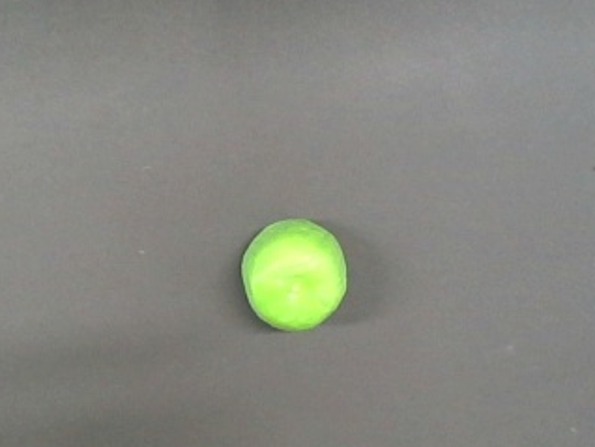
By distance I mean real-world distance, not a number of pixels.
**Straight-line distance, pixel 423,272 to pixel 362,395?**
10.9 cm

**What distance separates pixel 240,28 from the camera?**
53.4 cm

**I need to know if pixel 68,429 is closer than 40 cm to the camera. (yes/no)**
no

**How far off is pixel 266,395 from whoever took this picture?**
56.8 cm

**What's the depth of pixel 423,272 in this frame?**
55.9 cm

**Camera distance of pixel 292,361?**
56.5 cm

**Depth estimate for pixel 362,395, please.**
57.0 cm

